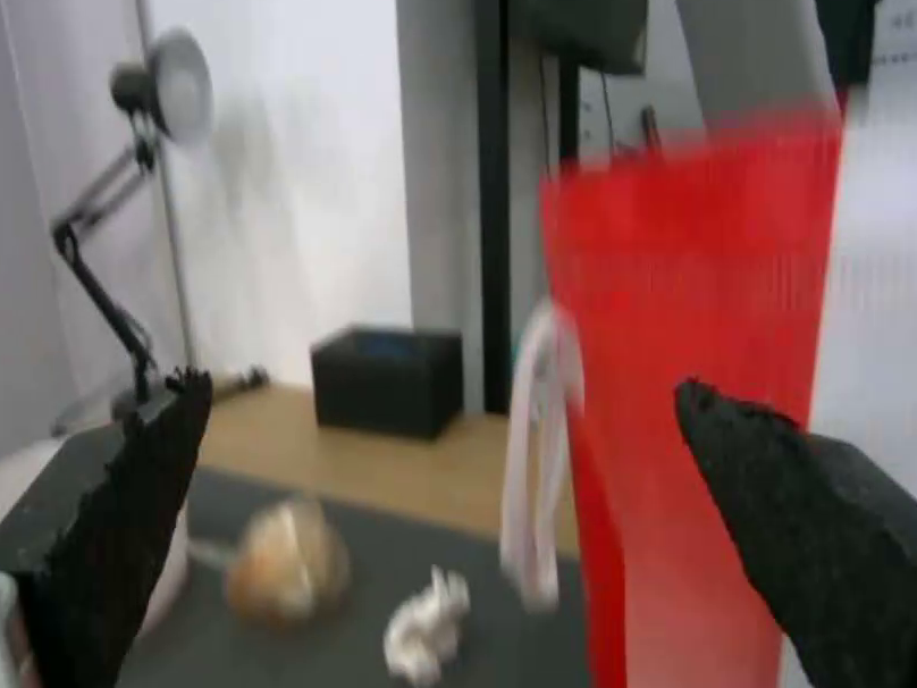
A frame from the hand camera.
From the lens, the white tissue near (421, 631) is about 0.436 meters away.
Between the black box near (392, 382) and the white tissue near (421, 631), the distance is 0.379 meters.
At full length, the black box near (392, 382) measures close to 0.229 meters.
